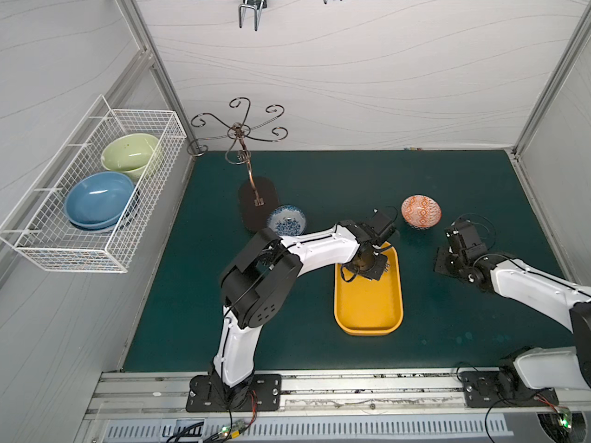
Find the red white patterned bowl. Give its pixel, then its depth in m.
(421, 211), 1.058 m
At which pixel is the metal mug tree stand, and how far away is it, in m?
(240, 132), 0.839 m
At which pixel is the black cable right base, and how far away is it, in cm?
(492, 400), 74.0 cm
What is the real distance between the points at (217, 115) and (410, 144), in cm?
70.0
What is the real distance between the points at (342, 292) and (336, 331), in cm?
12.5
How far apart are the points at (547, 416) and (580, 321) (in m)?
0.465
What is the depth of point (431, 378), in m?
0.785
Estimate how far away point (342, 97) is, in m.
1.111
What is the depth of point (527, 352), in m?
0.662
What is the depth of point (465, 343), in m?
0.830
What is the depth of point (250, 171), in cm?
94.3
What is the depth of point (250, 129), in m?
0.846
